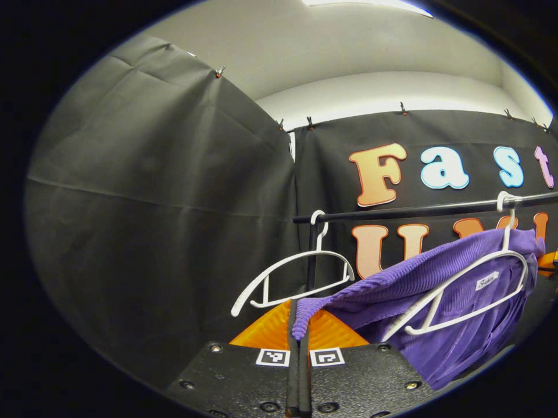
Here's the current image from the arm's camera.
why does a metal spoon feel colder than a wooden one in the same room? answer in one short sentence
metal conducts heat away from your hand faster than wood does.
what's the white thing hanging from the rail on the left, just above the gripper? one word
hanger
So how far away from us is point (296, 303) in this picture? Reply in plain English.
In camera coordinates, point (296, 303) has a depth of 12.3 cm.
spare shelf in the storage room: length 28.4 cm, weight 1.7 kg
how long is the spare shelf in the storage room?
28.4 cm
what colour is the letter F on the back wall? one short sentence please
the letter F is orange.
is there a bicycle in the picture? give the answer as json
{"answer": "no"}
